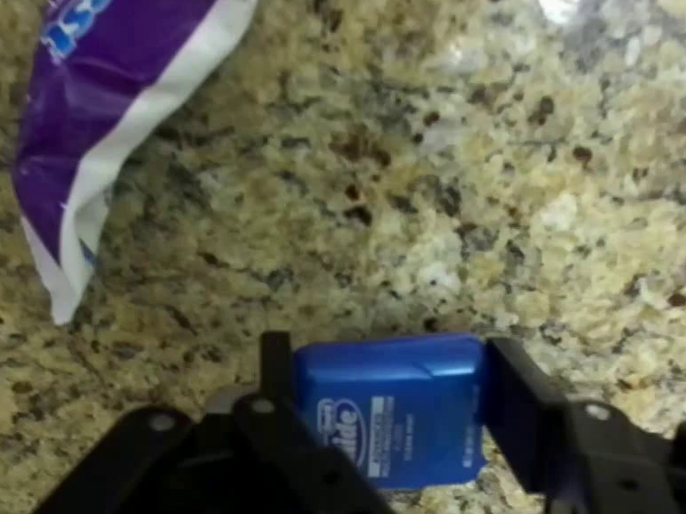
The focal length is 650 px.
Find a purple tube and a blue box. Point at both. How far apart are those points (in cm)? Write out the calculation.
Purple tube: at (112, 101), depth ≈ 14.7 cm
Blue box: at (398, 439), depth ≈ 15.7 cm
Difference across the image ≈ 10.3 cm
Depth difference = 15.7 - 14.7 = 1.0 cm
Distance = √(difference across the image² + depth difference²) = √(10.3² + 1.0²) = 10.3 cm
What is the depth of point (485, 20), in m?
0.158
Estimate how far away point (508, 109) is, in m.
0.166
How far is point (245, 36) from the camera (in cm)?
16.5
